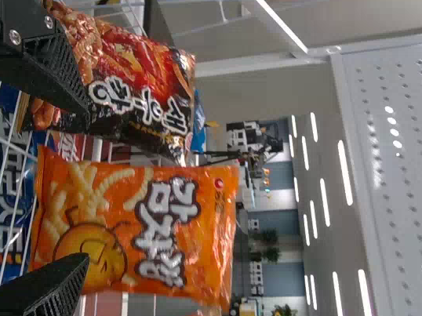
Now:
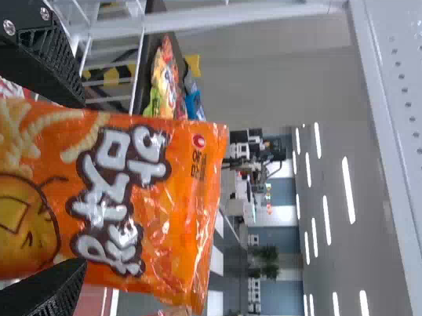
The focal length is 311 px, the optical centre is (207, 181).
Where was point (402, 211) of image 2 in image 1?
[369, 231]
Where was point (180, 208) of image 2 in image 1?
[209, 235]
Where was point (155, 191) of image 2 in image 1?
[191, 226]
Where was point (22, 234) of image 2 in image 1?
[101, 264]
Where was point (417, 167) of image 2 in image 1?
[381, 197]
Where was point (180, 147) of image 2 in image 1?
[205, 191]
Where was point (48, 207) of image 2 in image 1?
[119, 244]
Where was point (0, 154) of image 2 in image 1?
[82, 209]
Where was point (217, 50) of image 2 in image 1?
[213, 48]
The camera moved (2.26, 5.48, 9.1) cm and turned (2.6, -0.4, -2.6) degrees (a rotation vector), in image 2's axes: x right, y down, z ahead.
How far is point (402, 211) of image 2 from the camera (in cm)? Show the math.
Same point in image 1: (369, 231)
Lens distortion: small
With the camera's turn undone = (369, 231) rotated by (-2.6, 0.4, 2.6) degrees = (370, 253)
Parallax in y = 253 − 211 = 42 px
Pixels from centre = 253 − 181 = 72 px
Depth = (focal length × move down − pixels from centre × move ahead) ÷ parallax = (311 × 5.48 − 72 × 9.1) ÷ 42 = (1704.28 − 655.2) ÷ 42 = 1049.08 ÷ 42 = 25.0 cm
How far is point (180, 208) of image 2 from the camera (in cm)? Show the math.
Same point in image 1: (209, 235)
Lens distortion: small
With the camera's turn undone = (209, 235) rotated by (-2.6, 0.4, 2.6) degrees = (208, 250)
Parallax in y = 250 − 208 = 42 px
Pixels from centre = 250 − 181 = 69 px
Depth = (focal length × move down − pixels from centre × move ahead) ÷ parallax = (311 × 5.48 − 69 × 9.1) ÷ 42 = (1704.28 − 627.9) ÷ 42 = 1076.38 ÷ 42 = 25.6 cm
